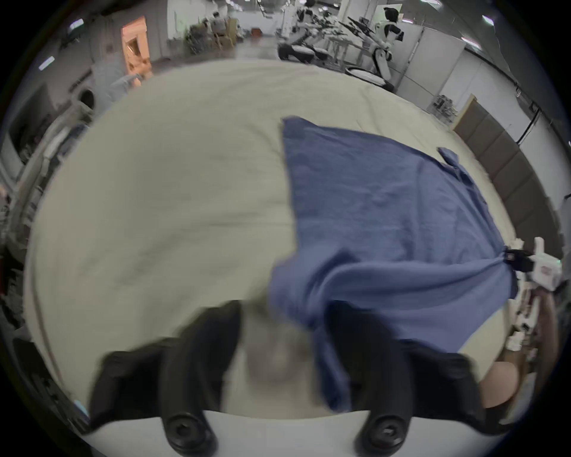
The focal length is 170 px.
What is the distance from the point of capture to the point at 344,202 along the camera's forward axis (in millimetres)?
174

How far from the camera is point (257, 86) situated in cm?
30.7

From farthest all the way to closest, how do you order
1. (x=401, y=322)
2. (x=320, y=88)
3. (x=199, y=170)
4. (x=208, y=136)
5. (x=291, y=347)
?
(x=320, y=88) > (x=208, y=136) > (x=199, y=170) > (x=401, y=322) > (x=291, y=347)

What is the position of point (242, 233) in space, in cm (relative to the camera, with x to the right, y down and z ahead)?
(-3.8, 0.4, 14.6)

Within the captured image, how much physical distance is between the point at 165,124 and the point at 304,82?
0.379 m

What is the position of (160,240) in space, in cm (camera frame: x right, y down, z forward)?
(-11.9, 1.0, 13.2)

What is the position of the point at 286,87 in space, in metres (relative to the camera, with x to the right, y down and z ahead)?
(0.001, -0.345, 0.317)

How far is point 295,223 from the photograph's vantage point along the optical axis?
15.6 centimetres

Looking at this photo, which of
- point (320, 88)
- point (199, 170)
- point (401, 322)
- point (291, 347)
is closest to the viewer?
point (291, 347)

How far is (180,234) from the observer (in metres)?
0.138

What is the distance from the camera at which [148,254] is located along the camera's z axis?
125 mm

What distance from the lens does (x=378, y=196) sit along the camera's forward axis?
0.186 metres

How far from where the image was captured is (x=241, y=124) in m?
0.218

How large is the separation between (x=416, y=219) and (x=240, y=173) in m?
0.227

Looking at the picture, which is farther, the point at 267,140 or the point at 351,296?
the point at 267,140

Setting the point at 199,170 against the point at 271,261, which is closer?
the point at 271,261

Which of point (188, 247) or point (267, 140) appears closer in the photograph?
point (188, 247)

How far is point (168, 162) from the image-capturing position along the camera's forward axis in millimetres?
174

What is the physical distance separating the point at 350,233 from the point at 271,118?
0.216 m

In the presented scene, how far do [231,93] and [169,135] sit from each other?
0.579 ft

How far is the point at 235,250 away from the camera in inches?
5.44

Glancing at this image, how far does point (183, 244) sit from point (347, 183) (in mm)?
187

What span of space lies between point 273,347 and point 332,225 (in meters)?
0.119
